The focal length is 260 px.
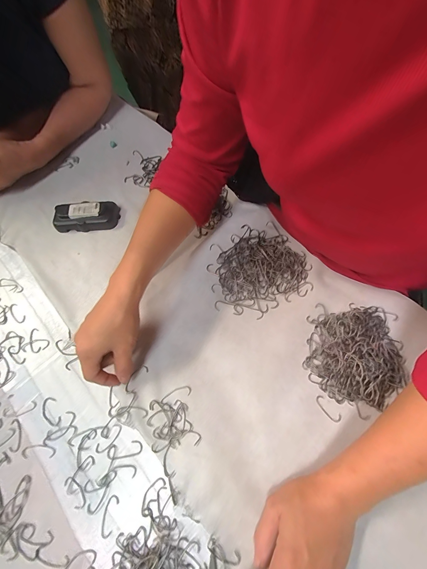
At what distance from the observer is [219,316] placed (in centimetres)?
36.9

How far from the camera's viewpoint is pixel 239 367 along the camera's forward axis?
0.34 metres

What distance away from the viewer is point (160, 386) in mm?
334

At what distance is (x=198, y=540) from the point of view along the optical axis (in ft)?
0.89

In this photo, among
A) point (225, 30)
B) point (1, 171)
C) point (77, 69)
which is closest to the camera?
point (225, 30)

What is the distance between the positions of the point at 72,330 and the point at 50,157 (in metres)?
0.35

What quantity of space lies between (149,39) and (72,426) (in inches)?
35.80

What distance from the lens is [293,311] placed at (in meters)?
0.36

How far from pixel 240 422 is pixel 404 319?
25.9 centimetres

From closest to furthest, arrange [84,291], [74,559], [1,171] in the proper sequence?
[74,559] → [84,291] → [1,171]

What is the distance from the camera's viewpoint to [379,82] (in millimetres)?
140

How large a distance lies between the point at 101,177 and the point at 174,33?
555 mm

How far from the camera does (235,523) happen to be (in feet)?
0.90

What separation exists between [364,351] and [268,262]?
0.17 m

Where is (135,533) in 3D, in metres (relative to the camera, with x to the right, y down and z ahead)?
(-0.083, 0.265, 0.274)

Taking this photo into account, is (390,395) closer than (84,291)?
Yes

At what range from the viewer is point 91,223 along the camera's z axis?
431 millimetres

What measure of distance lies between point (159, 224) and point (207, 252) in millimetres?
115

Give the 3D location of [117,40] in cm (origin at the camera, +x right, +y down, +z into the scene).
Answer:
(-26.1, -66.5, 70.1)

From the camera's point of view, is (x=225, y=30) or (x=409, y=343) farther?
(x=409, y=343)

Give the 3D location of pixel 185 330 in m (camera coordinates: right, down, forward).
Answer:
(-0.040, 0.065, 0.363)

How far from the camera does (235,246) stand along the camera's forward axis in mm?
413

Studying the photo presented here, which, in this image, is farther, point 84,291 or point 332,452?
point 84,291
